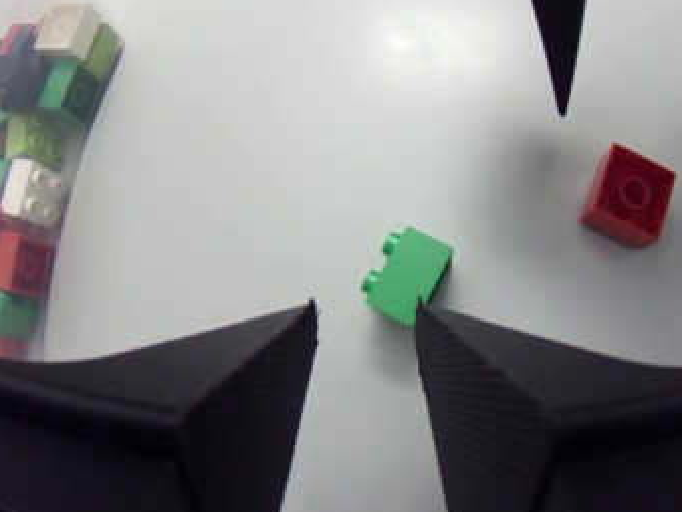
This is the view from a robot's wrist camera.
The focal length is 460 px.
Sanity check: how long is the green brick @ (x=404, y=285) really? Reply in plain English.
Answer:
I'd put the green brick @ (x=404, y=285) at 31 mm.
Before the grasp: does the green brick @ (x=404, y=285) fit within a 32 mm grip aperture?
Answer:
yes
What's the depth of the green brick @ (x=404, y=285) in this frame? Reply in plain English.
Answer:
The depth is 157 mm.
